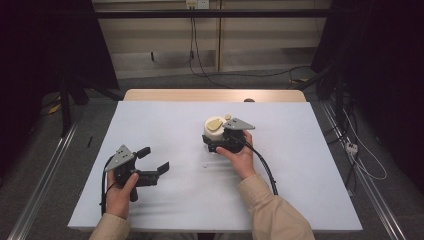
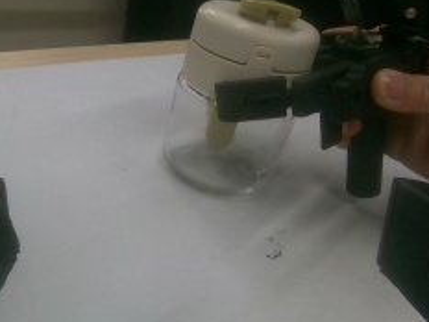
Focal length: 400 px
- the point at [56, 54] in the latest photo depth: 0.49 m.
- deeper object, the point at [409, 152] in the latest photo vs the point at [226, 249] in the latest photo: The point at [409, 152] in the latest photo.
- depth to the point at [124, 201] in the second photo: 0.25 m.
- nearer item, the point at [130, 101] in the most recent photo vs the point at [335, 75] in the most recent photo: The point at [335, 75] in the most recent photo.
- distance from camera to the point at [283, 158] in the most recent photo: 0.36 m.
